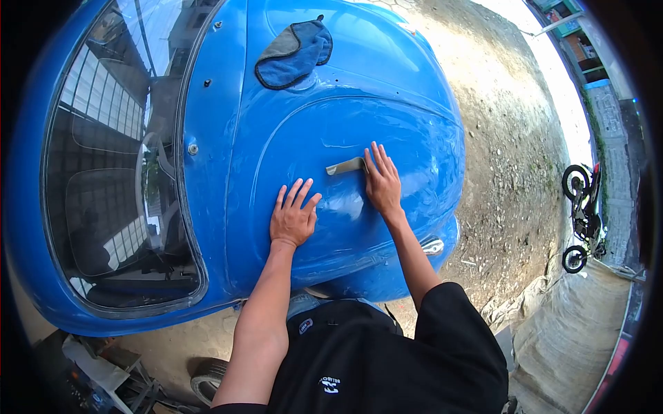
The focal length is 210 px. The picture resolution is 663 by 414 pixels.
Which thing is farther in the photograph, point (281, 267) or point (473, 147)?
point (473, 147)

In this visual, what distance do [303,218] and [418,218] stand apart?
14.57 inches

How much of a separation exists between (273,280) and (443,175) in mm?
613

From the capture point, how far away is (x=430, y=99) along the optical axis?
0.569 m

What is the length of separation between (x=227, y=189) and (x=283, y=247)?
0.584ft

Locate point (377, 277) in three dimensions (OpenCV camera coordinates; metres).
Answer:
(0.173, 0.226, 0.738)

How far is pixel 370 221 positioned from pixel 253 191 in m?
0.306

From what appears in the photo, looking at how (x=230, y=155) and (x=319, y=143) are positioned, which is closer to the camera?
(x=230, y=155)

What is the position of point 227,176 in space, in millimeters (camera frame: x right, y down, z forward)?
(-224, -86, 423)

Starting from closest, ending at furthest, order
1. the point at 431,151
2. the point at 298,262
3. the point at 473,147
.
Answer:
the point at 298,262 < the point at 431,151 < the point at 473,147

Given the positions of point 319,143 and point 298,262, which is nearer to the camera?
point 319,143

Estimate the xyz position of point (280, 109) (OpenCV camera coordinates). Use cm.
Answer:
(-11.0, -23.9, 42.9)

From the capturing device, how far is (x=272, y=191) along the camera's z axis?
1.506 ft

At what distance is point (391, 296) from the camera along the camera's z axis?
80.1 cm

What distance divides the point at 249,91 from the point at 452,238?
0.955 metres

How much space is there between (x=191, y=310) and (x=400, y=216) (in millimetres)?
553

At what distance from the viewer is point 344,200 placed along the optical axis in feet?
1.689

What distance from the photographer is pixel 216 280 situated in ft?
1.511

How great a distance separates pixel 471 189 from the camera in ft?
5.058

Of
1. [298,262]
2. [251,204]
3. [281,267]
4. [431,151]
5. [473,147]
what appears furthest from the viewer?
[473,147]

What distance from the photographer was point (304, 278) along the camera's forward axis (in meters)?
0.541

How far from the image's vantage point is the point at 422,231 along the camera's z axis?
25.63 inches

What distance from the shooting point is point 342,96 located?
1.521ft
